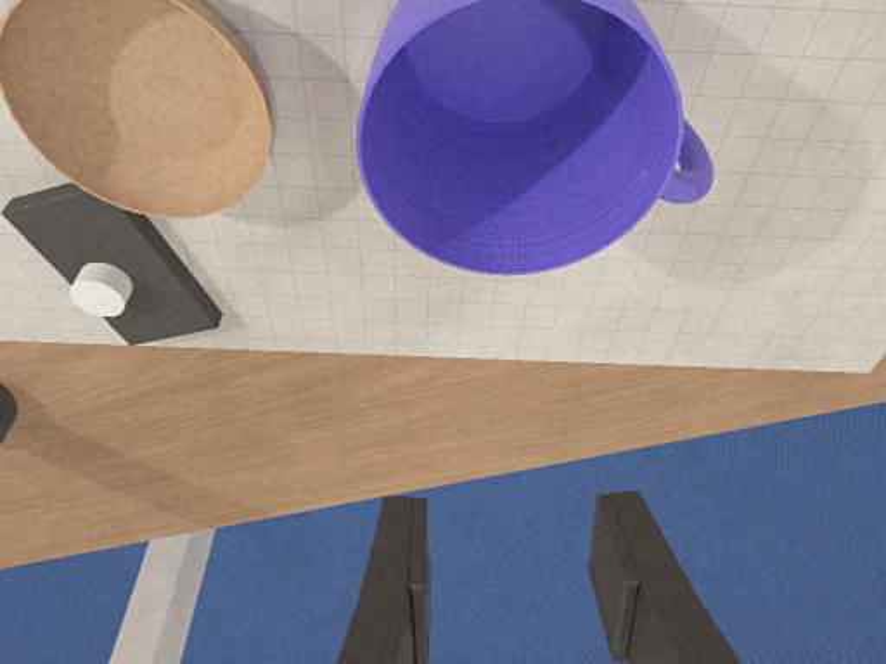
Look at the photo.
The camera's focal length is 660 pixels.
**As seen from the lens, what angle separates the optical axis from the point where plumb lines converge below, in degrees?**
48°

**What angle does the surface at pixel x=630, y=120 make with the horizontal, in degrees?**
85°

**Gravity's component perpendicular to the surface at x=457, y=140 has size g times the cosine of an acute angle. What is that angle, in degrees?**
82°

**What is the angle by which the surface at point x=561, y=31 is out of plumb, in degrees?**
90°

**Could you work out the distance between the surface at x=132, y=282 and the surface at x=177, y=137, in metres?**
0.09 m

